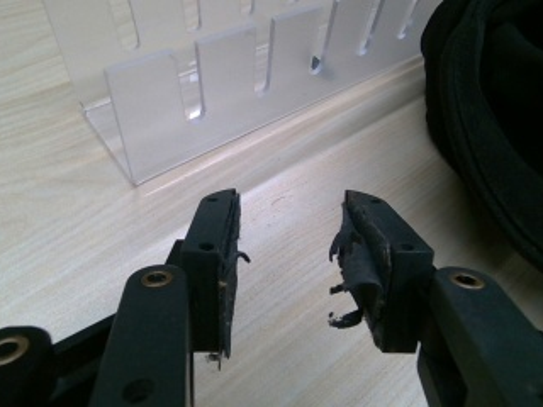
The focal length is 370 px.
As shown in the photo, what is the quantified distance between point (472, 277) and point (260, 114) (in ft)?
0.503

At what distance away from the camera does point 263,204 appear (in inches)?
7.29

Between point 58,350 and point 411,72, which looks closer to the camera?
point 58,350

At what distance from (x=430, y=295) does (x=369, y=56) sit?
0.195 m

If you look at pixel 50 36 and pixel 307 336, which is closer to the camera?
pixel 307 336

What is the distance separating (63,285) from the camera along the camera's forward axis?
5.84 inches

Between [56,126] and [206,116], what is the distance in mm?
88

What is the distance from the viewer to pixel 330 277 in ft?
0.548

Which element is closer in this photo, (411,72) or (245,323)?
(245,323)

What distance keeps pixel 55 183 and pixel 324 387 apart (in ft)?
0.503

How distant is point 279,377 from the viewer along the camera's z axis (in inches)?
5.50

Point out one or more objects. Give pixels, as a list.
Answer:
- cap (530, 128)
- clear acrylic slotted rack (240, 77)

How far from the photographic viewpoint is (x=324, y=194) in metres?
0.194

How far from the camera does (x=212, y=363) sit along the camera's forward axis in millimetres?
140

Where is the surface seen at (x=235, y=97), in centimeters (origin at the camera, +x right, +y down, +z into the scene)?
(-1.8, -5.2, 18.1)

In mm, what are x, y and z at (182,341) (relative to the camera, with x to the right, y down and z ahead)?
(-14, 21, 56)

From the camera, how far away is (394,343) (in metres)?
0.081

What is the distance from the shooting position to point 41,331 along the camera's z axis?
59 millimetres
